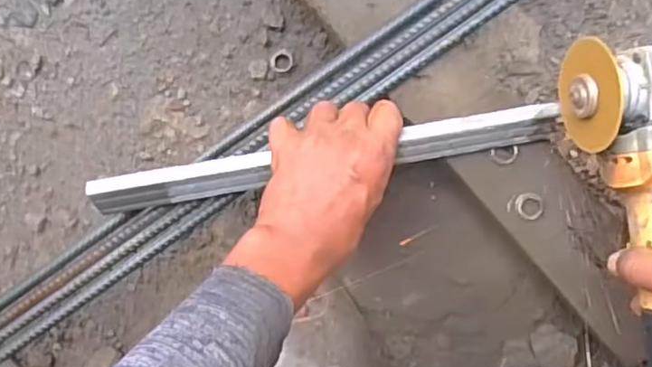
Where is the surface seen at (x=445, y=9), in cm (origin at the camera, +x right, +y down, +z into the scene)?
(9.2, -13.5, 47.8)

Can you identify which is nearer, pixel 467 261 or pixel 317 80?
pixel 317 80

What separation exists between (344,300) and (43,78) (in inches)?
13.93

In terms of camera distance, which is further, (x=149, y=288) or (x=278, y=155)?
(x=149, y=288)

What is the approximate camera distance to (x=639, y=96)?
40.4 cm

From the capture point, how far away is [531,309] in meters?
0.55

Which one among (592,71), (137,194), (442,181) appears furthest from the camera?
(442,181)

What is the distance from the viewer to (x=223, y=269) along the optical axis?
0.36m

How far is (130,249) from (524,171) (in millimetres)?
325

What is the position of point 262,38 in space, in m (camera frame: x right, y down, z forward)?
(-0.059, -0.133, 0.549)

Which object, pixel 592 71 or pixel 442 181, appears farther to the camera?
pixel 442 181

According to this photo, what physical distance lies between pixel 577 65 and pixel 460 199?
15.9cm

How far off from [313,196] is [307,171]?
0.77 inches

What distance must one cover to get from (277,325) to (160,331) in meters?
0.07

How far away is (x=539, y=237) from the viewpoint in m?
0.50

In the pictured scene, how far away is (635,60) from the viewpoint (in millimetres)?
407

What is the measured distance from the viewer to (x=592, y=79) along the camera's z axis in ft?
1.34

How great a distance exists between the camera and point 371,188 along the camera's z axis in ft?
1.36

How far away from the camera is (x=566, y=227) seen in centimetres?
50.1

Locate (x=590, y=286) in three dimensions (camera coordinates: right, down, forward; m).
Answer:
(0.210, 0.082, 0.503)

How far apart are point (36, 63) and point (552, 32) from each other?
47.6 cm

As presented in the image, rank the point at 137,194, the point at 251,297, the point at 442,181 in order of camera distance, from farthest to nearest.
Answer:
the point at 442,181
the point at 137,194
the point at 251,297

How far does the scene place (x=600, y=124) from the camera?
0.41 metres
